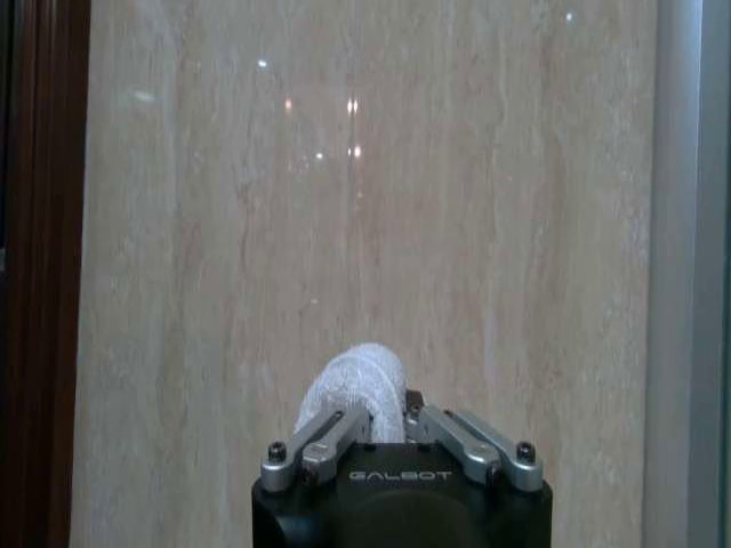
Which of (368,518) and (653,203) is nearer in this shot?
(368,518)

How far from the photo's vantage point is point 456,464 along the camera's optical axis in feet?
0.452

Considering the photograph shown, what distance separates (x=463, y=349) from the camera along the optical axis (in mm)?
293

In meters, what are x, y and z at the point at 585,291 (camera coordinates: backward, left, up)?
(-0.290, -0.169, -0.007)

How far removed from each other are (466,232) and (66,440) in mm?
360

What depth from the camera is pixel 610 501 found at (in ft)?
0.906

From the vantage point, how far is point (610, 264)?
290mm

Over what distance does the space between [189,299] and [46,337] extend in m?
0.117

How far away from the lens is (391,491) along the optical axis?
118mm

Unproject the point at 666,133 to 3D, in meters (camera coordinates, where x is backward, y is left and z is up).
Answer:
(-0.285, -0.230, 0.086)

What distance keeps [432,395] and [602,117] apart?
0.714ft

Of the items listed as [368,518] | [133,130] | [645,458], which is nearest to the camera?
[368,518]

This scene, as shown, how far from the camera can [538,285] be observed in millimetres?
292

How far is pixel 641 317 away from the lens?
0.934ft

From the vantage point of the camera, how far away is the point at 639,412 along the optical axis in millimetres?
279

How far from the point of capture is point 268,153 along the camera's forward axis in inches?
12.30

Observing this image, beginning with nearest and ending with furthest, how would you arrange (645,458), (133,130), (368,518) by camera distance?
(368,518) → (645,458) → (133,130)

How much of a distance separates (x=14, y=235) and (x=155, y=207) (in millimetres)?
117

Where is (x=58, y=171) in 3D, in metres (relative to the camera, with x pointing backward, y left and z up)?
(-0.309, 0.263, 0.069)

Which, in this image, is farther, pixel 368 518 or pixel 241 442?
pixel 241 442

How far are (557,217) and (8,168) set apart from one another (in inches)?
18.14

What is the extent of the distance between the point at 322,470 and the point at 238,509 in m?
0.216

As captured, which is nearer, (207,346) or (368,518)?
(368,518)
